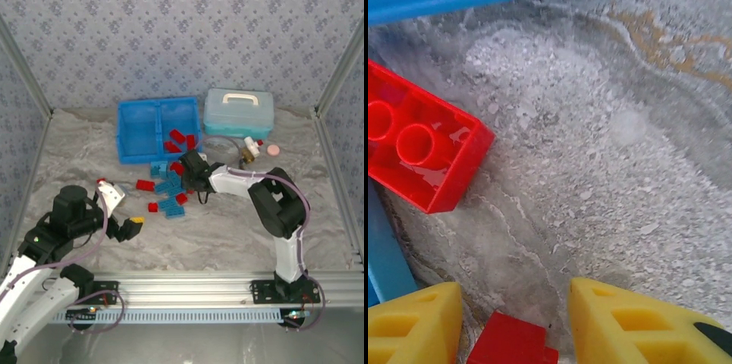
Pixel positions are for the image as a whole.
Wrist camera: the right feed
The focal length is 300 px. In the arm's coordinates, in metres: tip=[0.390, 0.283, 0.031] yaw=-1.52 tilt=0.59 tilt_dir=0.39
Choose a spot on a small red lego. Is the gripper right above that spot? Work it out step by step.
Small red lego: pixel (510, 345)
Going straight down, the gripper lands at: (521, 286)
Gap right in the image ≈ -0.002 m
Gap up in the image ≈ -0.014 m
Image right, in the arm's axes = (cos(yaw), sin(yaw)) = (cos(-1.52), sin(-1.52)) = (0.051, -0.999)
Image up, in the arm's axes = (-sin(yaw), cos(yaw)) = (0.999, 0.051)
Move = gap right × image right + gap up × image up = -0.002 × (0.051, -0.999) + (-0.014) × (0.999, 0.051) = (-0.014, 0.001) m
New position = tip + move = (0.390, 0.283) + (-0.014, 0.001) = (0.376, 0.284) m
Distance to move = √((-0.014)² + 0.001²) = 0.014 m
Lined up (within 0.02 m)? 0.014 < 0.02, so yes
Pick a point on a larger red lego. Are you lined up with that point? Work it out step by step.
Larger red lego: pixel (381, 125)
Going straight down, the gripper lands at: (521, 286)
Gap right in the image ≈ -0.040 m
Gap up in the image ≈ 0.055 m
Image right, in the arm's axes = (cos(yaw), sin(yaw)) = (cos(-1.52), sin(-1.52)) = (0.051, -0.999)
Image up, in the arm's axes = (-sin(yaw), cos(yaw)) = (0.999, 0.051)
Move = gap right × image right + gap up × image up = -0.040 × (0.051, -0.999) + 0.055 × (0.999, 0.051) = (0.053, 0.043) m
New position = tip + move = (0.390, 0.283) + (0.053, 0.043) = (0.443, 0.326) m
Distance to move = √(0.053² + 0.043²) = 0.068 m
Lined up (within 0.02 m)? 0.068 ≥ 0.02, so no
